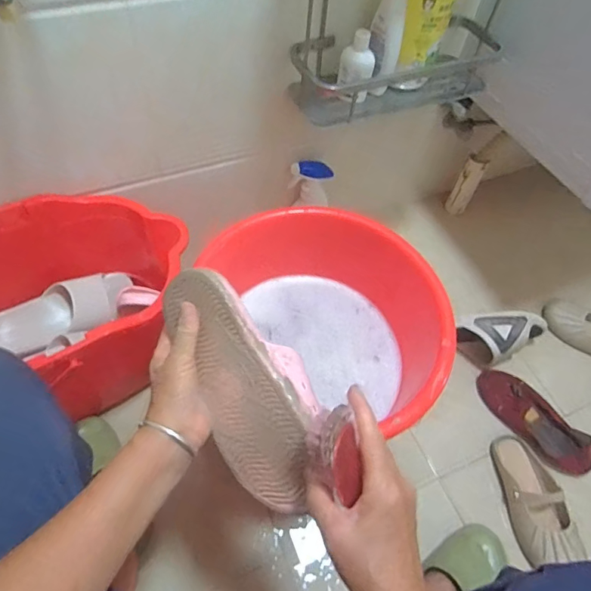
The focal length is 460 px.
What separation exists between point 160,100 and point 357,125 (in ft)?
1.264

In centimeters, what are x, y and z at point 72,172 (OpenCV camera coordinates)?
(-36.6, -20.2, 72.0)

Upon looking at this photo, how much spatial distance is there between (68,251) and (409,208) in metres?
0.813

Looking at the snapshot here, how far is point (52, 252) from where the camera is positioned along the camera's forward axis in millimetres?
780

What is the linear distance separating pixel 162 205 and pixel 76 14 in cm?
35.1

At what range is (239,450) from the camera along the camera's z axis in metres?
0.415

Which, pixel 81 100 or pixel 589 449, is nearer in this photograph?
pixel 81 100

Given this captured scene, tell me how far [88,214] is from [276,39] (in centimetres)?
43.4

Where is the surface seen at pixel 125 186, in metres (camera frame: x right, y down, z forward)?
(-0.305, -0.196, 0.790)

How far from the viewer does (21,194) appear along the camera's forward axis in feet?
2.270

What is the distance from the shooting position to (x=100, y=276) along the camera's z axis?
2.846 feet

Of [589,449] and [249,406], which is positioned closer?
[249,406]

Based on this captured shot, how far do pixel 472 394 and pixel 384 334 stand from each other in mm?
275

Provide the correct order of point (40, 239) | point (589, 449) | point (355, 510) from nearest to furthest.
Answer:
point (355, 510) < point (40, 239) < point (589, 449)

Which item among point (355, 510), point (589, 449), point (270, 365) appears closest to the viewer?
point (355, 510)

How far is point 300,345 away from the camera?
0.735m

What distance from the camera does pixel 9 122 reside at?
60.2cm

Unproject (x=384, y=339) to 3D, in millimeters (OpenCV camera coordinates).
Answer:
(143, 70, 759)

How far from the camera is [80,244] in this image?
81.0 cm

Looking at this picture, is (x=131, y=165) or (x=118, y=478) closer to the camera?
(x=118, y=478)

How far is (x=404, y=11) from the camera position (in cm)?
64.6

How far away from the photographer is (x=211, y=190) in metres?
0.852

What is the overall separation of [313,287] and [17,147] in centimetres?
51.2
